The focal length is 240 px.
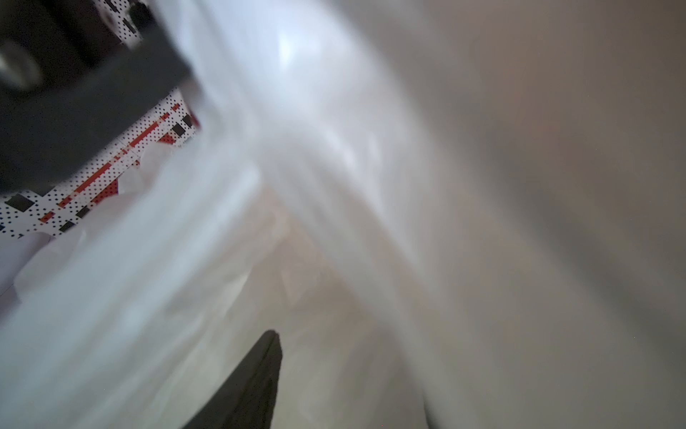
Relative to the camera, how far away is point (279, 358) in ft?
0.288

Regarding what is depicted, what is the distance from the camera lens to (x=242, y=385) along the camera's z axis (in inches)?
2.62

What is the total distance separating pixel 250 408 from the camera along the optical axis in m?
0.067
